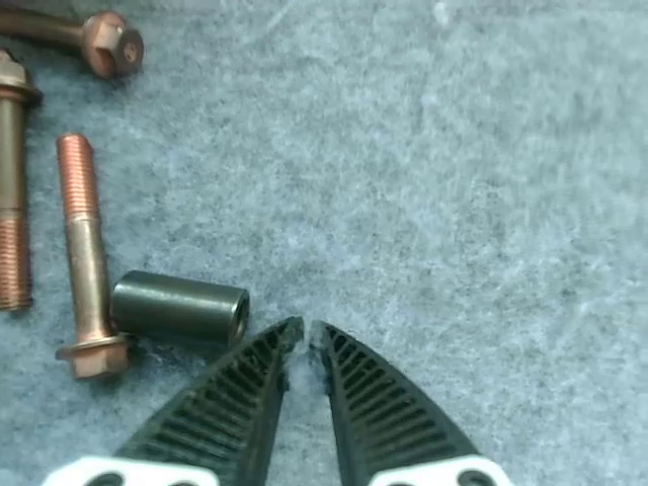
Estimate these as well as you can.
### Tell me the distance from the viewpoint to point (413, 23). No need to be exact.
151 mm

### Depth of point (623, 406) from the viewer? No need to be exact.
133 mm

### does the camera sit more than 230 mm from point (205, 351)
no

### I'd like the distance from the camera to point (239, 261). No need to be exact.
140 mm

